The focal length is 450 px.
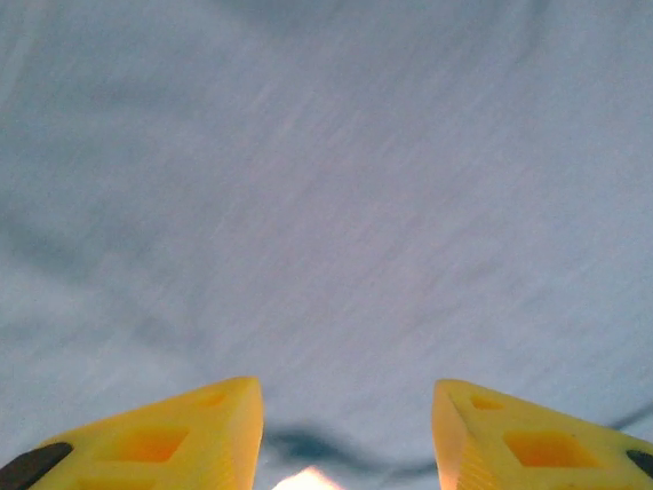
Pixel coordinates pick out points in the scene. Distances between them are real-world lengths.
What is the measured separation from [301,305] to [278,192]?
65 millimetres

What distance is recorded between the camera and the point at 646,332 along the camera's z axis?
0.365 m

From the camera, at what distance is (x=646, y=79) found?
0.287 meters

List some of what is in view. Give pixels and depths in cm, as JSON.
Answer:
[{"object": "fabric", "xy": [341, 170], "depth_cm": 23.4}]

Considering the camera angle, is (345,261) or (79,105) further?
(345,261)

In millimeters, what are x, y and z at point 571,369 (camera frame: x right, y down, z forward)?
(193, 98, 344)

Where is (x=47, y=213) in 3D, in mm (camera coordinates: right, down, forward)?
(-121, -14, 195)

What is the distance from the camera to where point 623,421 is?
0.389 meters

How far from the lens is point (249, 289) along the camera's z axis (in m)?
0.236

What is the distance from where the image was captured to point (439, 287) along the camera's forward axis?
0.277 metres

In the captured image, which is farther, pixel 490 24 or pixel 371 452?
pixel 371 452

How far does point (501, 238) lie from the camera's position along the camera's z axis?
28.3cm

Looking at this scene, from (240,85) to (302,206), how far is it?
0.066 meters

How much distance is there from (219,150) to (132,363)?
115 mm

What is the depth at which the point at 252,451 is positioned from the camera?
3.45 inches

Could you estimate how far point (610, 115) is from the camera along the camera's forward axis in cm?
28.5

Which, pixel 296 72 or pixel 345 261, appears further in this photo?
pixel 345 261
